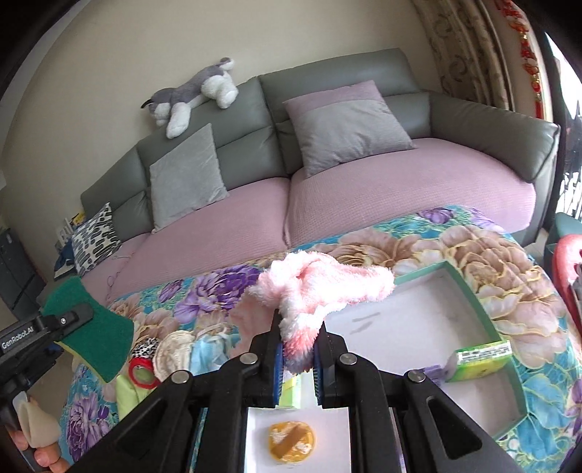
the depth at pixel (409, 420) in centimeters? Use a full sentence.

The estimated depth of pixel (409, 420) from the camera is 4.9 cm.

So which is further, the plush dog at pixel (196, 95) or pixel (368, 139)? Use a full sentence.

As for the plush dog at pixel (196, 95) and pixel (368, 139), the farther away is the plush dog at pixel (196, 95).

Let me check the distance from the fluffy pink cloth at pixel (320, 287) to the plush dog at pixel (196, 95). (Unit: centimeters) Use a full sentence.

The Euclidean distance from the fluffy pink cloth at pixel (320, 287) to the plush dog at pixel (196, 95) measures 119.5 cm.

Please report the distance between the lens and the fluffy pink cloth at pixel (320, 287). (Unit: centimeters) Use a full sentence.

The camera is separated from the fluffy pink cloth at pixel (320, 287) by 11.5 cm.

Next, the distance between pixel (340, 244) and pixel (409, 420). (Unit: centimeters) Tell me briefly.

Straight-line distance, pixel (340, 244) to pixel (409, 420): 35.5 cm.

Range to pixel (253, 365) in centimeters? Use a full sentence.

The depth of pixel (253, 365) is 7.4 cm.

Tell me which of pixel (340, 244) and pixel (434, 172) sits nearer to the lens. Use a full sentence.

Of pixel (340, 244) and pixel (434, 172), the camera is closer to pixel (340, 244).

